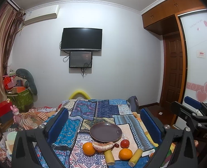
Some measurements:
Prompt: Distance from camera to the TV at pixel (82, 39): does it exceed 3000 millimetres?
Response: nope

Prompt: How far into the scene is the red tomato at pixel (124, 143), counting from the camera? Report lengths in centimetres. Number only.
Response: 34.9

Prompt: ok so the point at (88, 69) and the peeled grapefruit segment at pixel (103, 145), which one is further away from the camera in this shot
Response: point at (88, 69)

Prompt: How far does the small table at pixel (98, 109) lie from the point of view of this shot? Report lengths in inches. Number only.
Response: 30.5

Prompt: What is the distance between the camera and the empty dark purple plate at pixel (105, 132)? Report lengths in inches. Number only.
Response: 18.5

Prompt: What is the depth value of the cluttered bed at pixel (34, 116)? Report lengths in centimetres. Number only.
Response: 69.0

